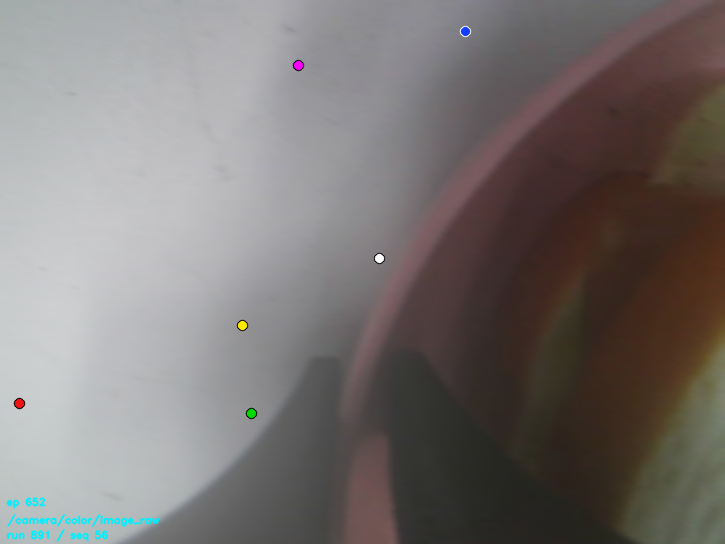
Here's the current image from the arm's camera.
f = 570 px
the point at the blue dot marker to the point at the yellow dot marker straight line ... 81 mm
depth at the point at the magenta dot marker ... 118 mm
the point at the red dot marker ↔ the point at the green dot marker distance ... 51 mm
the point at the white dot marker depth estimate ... 129 mm
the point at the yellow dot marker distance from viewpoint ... 129 mm
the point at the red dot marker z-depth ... 128 mm
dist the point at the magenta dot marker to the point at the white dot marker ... 45 mm
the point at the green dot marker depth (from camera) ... 134 mm
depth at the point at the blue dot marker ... 120 mm
